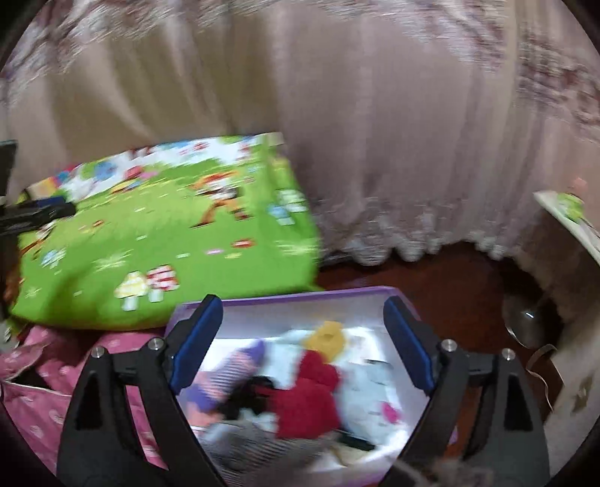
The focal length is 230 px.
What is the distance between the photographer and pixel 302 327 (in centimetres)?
34.7

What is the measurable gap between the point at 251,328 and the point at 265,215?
0.217m

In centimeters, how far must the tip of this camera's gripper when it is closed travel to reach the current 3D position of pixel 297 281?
21.1

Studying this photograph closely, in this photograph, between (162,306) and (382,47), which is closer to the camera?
(162,306)

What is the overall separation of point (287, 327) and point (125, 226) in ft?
1.338

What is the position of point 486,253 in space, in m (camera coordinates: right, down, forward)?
(1.350, 0.137, 1.295)

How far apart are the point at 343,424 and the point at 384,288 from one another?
0.660 feet

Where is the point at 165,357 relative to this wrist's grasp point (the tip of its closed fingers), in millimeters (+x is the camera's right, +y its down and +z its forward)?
(-51, 9, -65)

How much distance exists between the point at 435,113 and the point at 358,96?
0.300 meters

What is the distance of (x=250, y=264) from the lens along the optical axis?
0.351m

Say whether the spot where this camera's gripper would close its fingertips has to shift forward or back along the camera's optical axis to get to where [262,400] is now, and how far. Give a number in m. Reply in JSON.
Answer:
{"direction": "forward", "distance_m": 0.103}

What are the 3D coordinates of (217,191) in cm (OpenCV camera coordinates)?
(-20.7, -10.3, 52.7)

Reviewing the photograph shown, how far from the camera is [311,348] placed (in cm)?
30.2

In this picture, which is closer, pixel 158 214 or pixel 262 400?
pixel 262 400

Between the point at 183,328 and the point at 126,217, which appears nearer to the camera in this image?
the point at 183,328

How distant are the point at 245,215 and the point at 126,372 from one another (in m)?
0.415

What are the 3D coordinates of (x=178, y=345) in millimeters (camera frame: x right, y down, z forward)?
(-47, 42, 71)

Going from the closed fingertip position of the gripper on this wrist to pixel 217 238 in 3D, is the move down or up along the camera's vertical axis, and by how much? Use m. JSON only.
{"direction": "up", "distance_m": 0.029}

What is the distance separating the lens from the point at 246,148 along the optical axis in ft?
2.359

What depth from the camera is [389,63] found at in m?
0.532

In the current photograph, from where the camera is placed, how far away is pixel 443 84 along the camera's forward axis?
564 mm

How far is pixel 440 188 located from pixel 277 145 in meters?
0.753

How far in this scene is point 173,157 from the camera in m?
0.672

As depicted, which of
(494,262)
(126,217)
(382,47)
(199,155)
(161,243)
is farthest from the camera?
(494,262)

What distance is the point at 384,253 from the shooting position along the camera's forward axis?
1.074 m

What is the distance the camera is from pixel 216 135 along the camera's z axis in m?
0.716

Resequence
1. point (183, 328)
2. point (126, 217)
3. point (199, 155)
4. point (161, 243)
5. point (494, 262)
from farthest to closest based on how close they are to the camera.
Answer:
1. point (494, 262)
2. point (199, 155)
3. point (126, 217)
4. point (161, 243)
5. point (183, 328)
